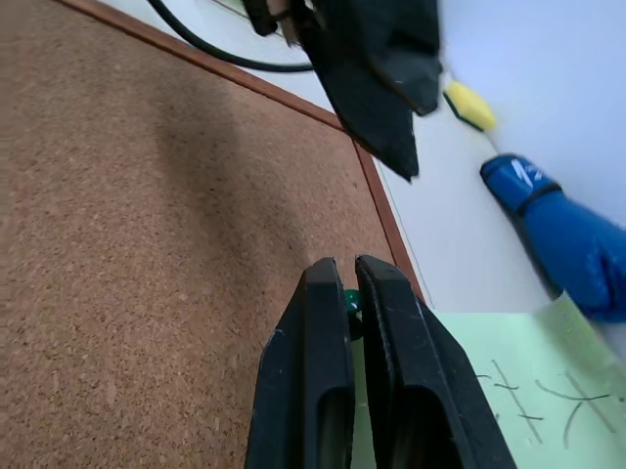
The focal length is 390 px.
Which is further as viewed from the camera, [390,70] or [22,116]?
[22,116]

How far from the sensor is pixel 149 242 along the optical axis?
172mm

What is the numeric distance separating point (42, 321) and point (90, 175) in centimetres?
7.0

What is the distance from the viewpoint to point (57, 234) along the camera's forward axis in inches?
5.90

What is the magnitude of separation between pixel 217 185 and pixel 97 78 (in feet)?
0.279

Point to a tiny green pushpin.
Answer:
(351, 300)

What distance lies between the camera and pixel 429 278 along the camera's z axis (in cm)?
32.5

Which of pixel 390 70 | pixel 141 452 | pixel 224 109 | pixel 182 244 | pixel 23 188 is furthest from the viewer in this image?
pixel 224 109

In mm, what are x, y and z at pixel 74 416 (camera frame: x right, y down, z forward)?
(-75, 59, 123)

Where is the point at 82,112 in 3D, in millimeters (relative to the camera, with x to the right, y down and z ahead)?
(-111, -60, 188)

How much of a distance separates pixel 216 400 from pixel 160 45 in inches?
8.87

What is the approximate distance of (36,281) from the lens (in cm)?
13.7

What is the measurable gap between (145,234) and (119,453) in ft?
0.287

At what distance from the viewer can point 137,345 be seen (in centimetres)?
14.6

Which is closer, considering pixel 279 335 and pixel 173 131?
pixel 279 335

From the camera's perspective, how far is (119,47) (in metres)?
0.230

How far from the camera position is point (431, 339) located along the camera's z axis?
67 millimetres

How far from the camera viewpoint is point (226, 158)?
0.768ft
